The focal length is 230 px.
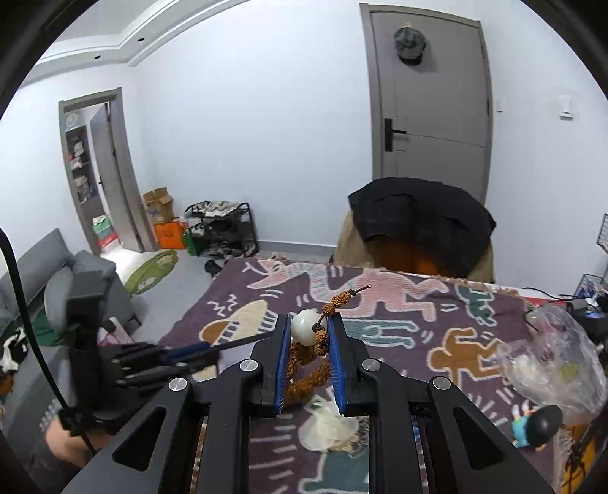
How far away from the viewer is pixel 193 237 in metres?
2.13

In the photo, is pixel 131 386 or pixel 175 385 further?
pixel 131 386

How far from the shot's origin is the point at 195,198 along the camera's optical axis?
83.62 inches

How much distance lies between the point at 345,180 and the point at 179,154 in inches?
64.20

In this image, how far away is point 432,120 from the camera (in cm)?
119.9

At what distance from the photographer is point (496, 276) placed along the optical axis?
1.14m

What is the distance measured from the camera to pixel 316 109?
4.624 feet

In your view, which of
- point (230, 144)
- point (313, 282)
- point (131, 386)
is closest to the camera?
point (131, 386)

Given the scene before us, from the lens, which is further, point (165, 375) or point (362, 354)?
point (165, 375)

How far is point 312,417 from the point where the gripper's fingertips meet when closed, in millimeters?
237

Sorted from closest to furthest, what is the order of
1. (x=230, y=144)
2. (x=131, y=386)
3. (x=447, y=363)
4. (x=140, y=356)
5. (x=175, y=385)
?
(x=175, y=385), (x=131, y=386), (x=140, y=356), (x=447, y=363), (x=230, y=144)

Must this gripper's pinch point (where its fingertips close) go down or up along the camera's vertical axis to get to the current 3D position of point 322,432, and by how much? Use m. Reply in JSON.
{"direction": "down", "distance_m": 0.187}

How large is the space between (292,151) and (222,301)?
1452mm

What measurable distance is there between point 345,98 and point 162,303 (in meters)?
2.10

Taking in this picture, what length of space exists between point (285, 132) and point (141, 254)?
90.33 inches

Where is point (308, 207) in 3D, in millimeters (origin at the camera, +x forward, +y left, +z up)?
(1855, -9, 437)

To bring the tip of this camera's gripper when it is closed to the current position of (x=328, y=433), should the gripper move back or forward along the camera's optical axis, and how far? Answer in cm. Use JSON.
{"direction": "forward", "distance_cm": 11.4}

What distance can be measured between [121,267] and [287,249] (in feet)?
6.93

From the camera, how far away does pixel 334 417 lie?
264 mm

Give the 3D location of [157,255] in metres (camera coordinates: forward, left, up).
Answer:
(2.339, 1.757, 0.066)

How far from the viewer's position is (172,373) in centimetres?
16.2

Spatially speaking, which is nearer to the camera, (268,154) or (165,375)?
(165,375)

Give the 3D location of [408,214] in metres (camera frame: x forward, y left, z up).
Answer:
(0.650, -0.304, 0.141)

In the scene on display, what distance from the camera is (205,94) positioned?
4.902 feet

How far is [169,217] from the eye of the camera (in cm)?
229.0

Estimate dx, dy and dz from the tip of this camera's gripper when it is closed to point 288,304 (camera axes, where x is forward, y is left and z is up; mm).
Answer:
(368, 43, -55)

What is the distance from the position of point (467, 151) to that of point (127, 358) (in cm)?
188.8
